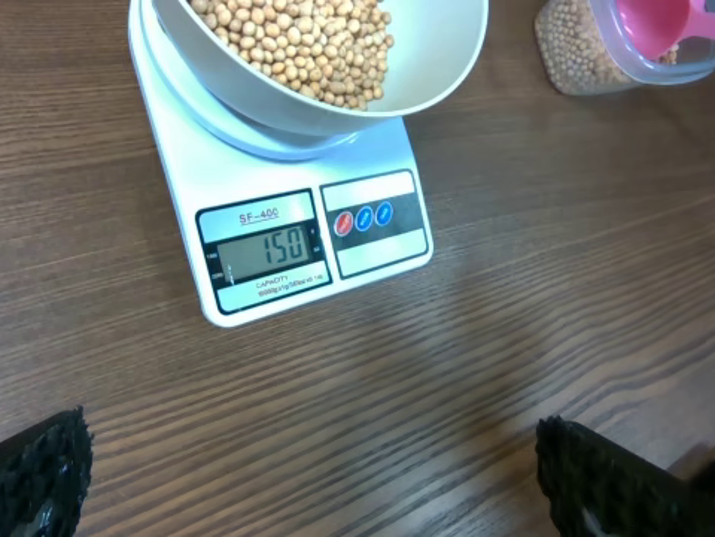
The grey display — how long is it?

0.048 metres

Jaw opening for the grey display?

0.020 metres

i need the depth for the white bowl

0.258 metres

